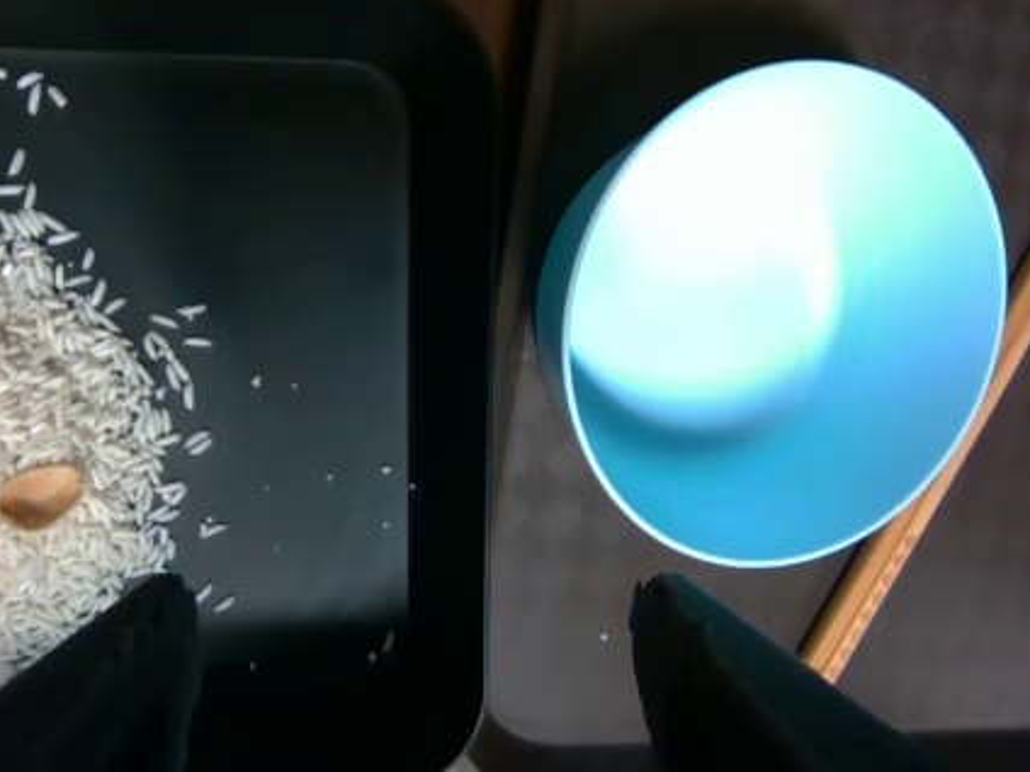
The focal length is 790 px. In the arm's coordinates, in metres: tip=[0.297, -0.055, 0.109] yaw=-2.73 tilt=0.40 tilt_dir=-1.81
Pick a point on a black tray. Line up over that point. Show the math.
Black tray: at (263, 151)
Where the gripper would land: (297, 403)
Error right in the image ≈ -0.008 m
Error up in the image ≈ 0.064 m
Image right, in the arm's axes = (cos(yaw), sin(yaw)) = (cos(-2.73), sin(-2.73)) = (-0.916, -0.400)
Image up, in the arm's axes = (-sin(yaw), cos(yaw)) = (0.400, -0.916)
Move = error right * image right + error up * image up = -0.008 * (-0.916, -0.400) + 0.064 * (0.400, -0.916) = (0.033, -0.055) m
Goal = tip + move = (0.297, -0.055) + (0.033, -0.055) = (0.330, -0.110) m
Distance to move = sqrt(0.033^2 + (-0.055)^2) = 0.064 m
Already lined up (within 0.02 m)? 0.064 >= 0.02, so no
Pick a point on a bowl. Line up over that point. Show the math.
Bowl: at (771, 299)
Where the gripper would land: (297, 403)
Error right in the image ≈ 0.139 m
Error up in the image ≈ 0.026 m
Image right, in the arm's axes = (cos(yaw), sin(yaw)) = (cos(-2.73), sin(-2.73)) = (-0.916, -0.400)
Image up, in the arm's axes = (-sin(yaw), cos(yaw)) = (0.400, -0.916)
Move = error right * image right + error up * image up = 0.139 * (-0.916, -0.400) + 0.026 * (0.400, -0.916) = (-0.117, -0.079) m
Goal = tip + move = (0.297, -0.055) + (-0.117, -0.079) = (0.180, -0.134) m
Distance to move = sqrt((-0.117)^2 + (-0.079)^2) = 0.141 m
Already lined up (within 0.02 m)? 0.141 >= 0.02, so no
